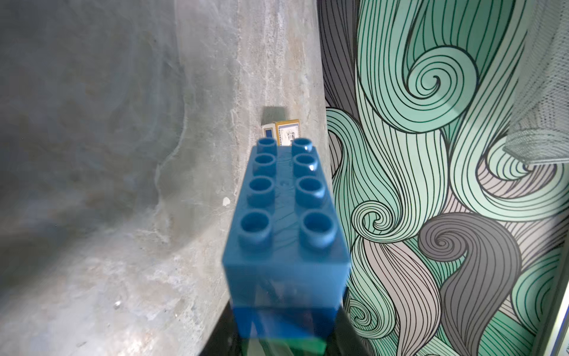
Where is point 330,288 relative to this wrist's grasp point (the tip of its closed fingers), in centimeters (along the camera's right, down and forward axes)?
(1.4, -2.3, -4.0)

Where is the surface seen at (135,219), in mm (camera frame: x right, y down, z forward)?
(-81, 20, 111)

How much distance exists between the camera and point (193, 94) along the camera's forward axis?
14.5cm

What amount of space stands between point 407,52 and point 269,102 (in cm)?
31.9

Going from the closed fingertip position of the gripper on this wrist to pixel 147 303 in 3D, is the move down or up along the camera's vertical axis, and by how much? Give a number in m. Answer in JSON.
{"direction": "down", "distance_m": 0.017}

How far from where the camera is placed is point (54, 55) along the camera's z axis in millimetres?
86

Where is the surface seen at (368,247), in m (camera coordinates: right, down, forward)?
(0.239, 0.168, 0.545)

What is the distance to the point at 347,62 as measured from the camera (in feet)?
1.363

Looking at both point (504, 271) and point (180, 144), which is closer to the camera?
point (180, 144)

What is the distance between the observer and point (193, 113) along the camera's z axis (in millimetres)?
144

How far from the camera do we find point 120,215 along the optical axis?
0.106 meters

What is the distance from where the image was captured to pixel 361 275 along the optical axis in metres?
0.584

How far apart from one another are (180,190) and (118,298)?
6.2 centimetres

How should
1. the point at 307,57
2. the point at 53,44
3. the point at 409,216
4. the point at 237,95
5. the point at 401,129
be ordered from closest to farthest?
the point at 53,44 < the point at 237,95 < the point at 307,57 < the point at 401,129 < the point at 409,216

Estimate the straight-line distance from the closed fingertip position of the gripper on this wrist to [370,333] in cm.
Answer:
74.8

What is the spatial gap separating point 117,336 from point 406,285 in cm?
62.9

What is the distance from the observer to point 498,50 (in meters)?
0.318

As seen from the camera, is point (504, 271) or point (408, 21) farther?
point (504, 271)

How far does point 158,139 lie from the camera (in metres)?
0.123

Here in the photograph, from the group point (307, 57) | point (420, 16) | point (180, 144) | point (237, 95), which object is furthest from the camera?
point (420, 16)

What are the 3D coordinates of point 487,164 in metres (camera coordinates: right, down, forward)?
(0.388, -0.030, 0.373)

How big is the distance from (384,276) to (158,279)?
1.955ft

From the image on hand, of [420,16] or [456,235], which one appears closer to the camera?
[420,16]

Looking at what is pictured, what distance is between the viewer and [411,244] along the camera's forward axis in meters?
0.491

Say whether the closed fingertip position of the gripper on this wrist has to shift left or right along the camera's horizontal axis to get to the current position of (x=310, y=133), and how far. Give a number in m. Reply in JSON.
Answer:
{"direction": "right", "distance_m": 0.048}

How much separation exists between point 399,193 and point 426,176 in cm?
6.3

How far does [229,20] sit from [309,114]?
181 mm
